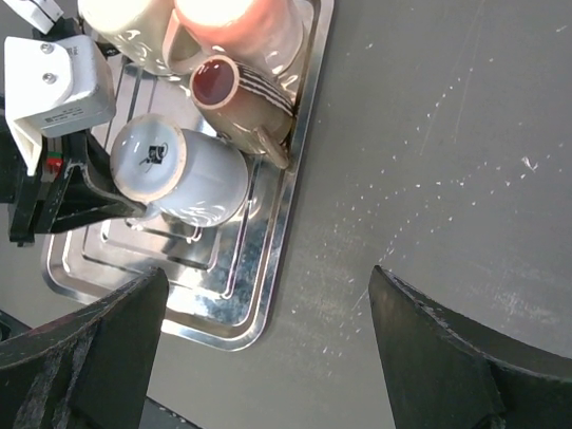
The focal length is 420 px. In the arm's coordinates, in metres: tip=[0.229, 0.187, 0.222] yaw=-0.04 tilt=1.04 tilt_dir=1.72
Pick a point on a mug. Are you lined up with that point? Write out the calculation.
Mug: pixel (186, 174)
Going straight down, the gripper lands at: (348, 277)
Gap right in the picture ≈ -0.105 m
Gap up in the picture ≈ 0.075 m
Picture right, in the arm's axes = (cos(yaw), sin(yaw)) = (cos(-0.04), sin(-0.04)) = (0.999, -0.040)
Picture up, in the arm's axes = (-sin(yaw), cos(yaw)) = (0.040, 0.999)
Move = gap right × picture right + gap up × picture up = -0.105 × (0.999, -0.040) + 0.075 × (0.040, 0.999) = (-0.102, 0.079) m
Goal = tip + move = (0.229, 0.187) + (-0.102, 0.079) = (0.127, 0.266) m
Distance to move = √((-0.102)² + 0.079²) = 0.129 m
Lined up (within 0.02 m)? 0.129 ≥ 0.02, so no
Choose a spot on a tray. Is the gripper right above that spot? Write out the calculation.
Tray: pixel (221, 269)
Going straight down, the gripper lands at: (348, 277)
Gap right in the picture ≈ -0.117 m
Gap up in the picture ≈ 0.007 m
Picture right, in the arm's axes = (cos(yaw), sin(yaw)) = (cos(-0.04), sin(-0.04)) = (0.999, -0.040)
Picture up, in the arm's axes = (-sin(yaw), cos(yaw)) = (0.040, 0.999)
Move = gap right × picture right + gap up × picture up = -0.117 × (0.999, -0.040) + 0.007 × (0.040, 0.999) = (-0.117, 0.012) m
Goal = tip + move = (0.229, 0.187) + (-0.117, 0.012) = (0.112, 0.199) m
Distance to move = √((-0.117)² + 0.012²) = 0.118 m
Lined up (within 0.02 m)? 0.118 ≥ 0.02, so no
